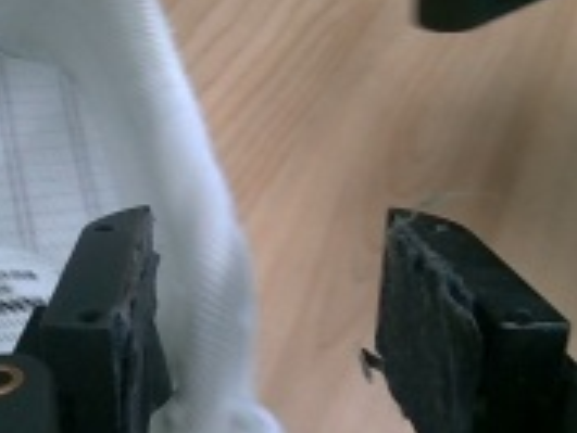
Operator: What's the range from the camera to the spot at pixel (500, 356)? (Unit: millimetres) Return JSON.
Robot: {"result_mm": 76}
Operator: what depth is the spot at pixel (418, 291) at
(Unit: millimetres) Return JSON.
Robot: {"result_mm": 96}
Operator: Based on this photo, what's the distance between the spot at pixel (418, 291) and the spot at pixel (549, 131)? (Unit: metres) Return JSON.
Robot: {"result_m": 0.275}
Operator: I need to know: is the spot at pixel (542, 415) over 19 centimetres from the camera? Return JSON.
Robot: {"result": false}
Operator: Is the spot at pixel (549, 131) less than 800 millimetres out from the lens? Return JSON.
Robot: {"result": true}
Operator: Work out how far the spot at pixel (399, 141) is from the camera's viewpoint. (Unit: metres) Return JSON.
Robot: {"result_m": 0.295}
